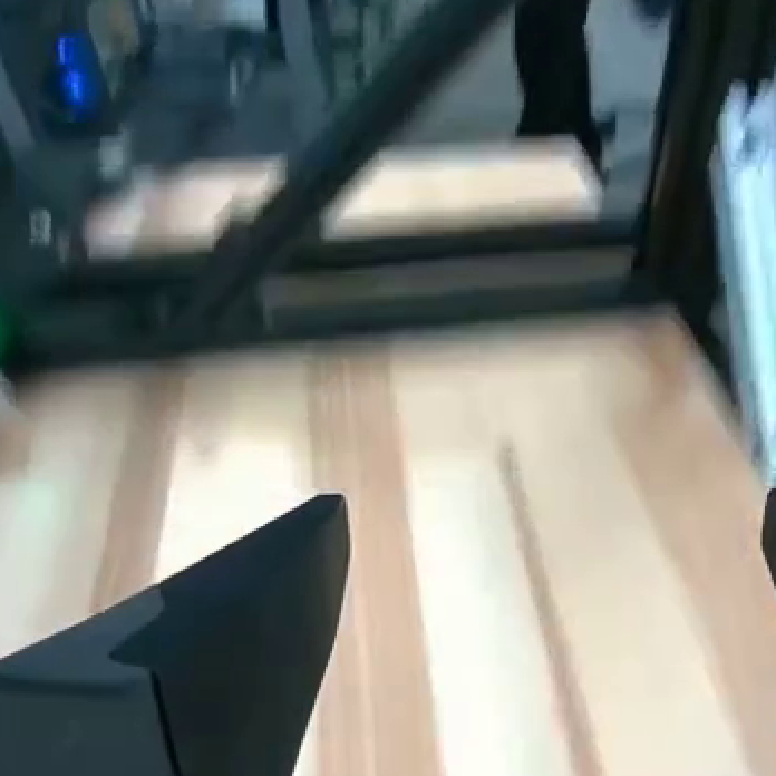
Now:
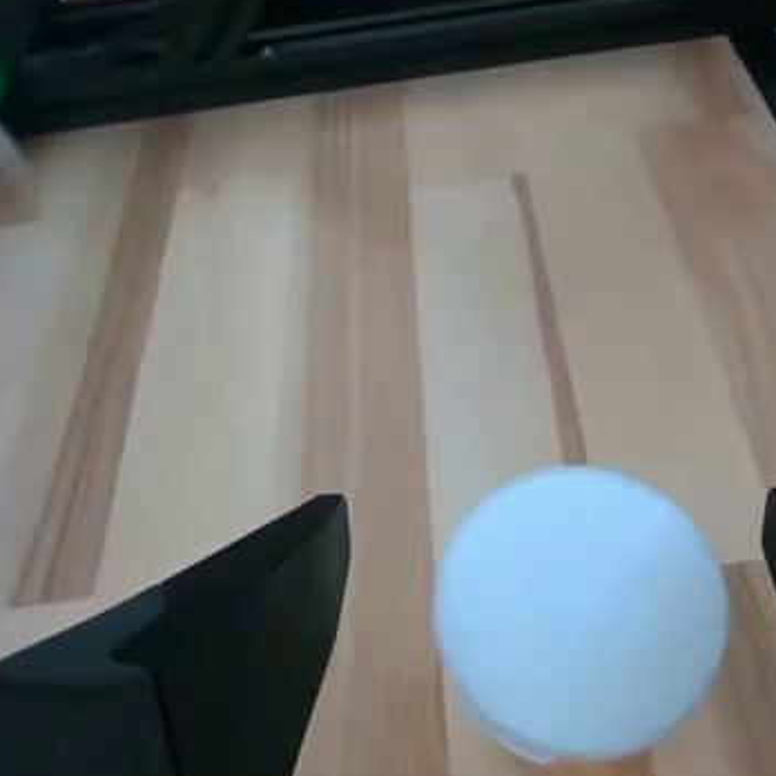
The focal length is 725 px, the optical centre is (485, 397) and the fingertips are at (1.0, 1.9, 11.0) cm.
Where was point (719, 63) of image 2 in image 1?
[667, 330]
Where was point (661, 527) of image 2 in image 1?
out of view
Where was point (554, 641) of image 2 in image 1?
out of view
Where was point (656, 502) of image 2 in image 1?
out of view
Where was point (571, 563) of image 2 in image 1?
out of view
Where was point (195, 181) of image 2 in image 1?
[193, 438]
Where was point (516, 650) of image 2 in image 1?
out of view
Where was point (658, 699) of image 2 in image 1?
out of view
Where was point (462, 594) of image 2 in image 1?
out of view
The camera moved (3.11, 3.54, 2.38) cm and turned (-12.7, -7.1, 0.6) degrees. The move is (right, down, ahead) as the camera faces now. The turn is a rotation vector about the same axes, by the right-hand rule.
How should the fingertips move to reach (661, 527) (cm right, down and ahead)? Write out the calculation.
Match in image 1: out of view, so can't triangulate
Estimated depth: about 11.2 cm
Right of the camera = (x - centre x) * depth / focal length = (661 - 485) * 11.2 / 725 = 2.7 cm
Down from the camera = (y - centre y) * depth / focal length = (527 - 397) * 11.2 / 725 = 2.0 cm
Offset = (right, down, depth) - fingertips = (2.7, 2.0, 11.2) - (1.0, 1.9, 11.0) = (1.7, 0.1, 0.2) cm
If I closed now, would that point be between the fingertips? yes
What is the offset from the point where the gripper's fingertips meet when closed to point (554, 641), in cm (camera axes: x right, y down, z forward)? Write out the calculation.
Match in image 1: out of view, so can't triangulate
Estimated depth: about 10.3 cm
Right of the camera = (x - centre x) * depth / focal length = (554 - 485) * 10.3 / 725 = 1.0 cm
Down from the camera = (y - centre y) * depth / focal length = (641 - 397) * 10.3 / 725 = 3.5 cm
Offset = (right, down, depth) - fingertips = (1.0, 3.5, 10.3) - (1.0, 1.9, 11.0) = (0.0, 1.6, -0.7) cm
If I closed now, would that point be between the fingertips? maybe
